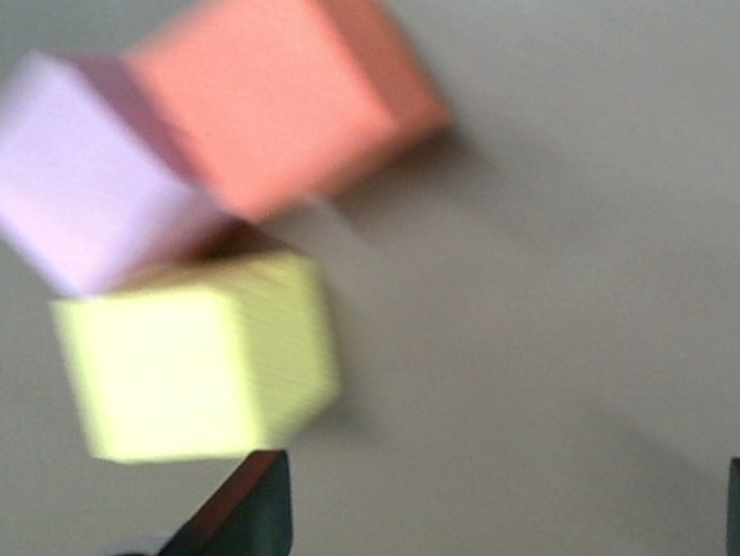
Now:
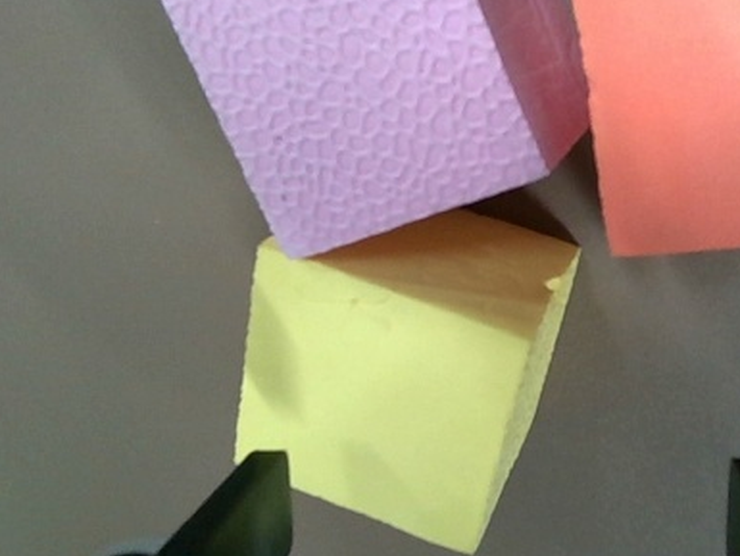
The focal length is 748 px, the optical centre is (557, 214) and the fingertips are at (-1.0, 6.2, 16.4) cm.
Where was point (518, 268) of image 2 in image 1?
[244, 267]
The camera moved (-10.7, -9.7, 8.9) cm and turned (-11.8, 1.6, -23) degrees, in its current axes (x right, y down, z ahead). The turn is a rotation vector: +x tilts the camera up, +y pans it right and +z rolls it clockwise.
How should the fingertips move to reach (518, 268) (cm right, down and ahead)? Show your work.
In image 1: (244, 267)
Lens distortion: small
Without the rotation = (244, 267) rotated by (11.8, -1.6, 23) degrees = (247, -20)
Parallax in y = -20 - 268 = -288 px
Pixels from centre = -20 - 214 = -234 px
Depth = (focal length * move down - pixels from centre * move ahead) / parallax = (748 * (-9.7) - (-234) * 8.9) / (-288) = (-7255.6 - (-2082.6)) / (-288) = -5173 / (-288) = 18.0 cm
Right of the camera = (x - centre x) * depth / focal length = (518 - 557) * 18.0 / 748 = -0.9 cm
Down from the camera = (y - centre y) * depth / focal length = (268 - 214) * 18.0 / 748 = 1.3 cm
Offset = (right, down, depth) - fingertips = (-0.9, 1.3, 18.0) - (-1.0, 6.2, 16.4) = (0.1, -4.9, 1.6) cm
If I closed now, would that point be between the fingertips? no
